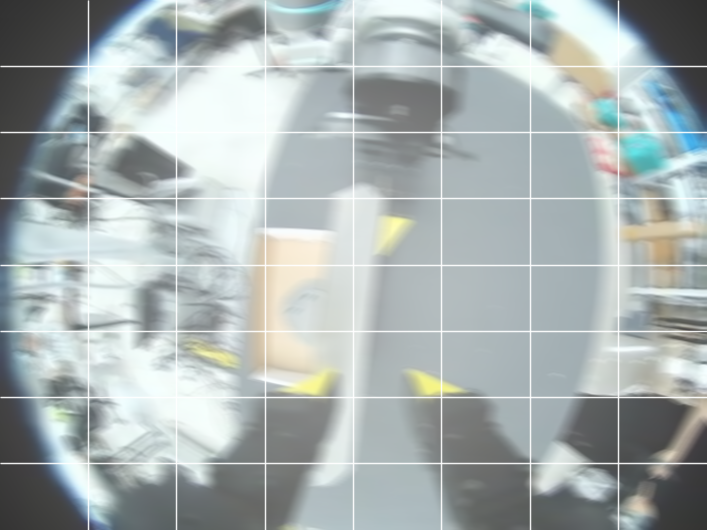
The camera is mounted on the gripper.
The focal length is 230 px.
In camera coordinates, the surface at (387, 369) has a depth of 12 inches.
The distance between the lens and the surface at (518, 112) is 12 inches.
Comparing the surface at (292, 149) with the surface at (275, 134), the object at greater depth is the surface at (275, 134).
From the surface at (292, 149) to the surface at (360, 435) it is 18 inches.
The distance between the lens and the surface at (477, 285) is 12 inches.
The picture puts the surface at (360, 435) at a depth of 12 inches.
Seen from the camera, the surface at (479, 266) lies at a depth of 12 inches.
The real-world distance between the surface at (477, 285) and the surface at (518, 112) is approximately 16 inches.
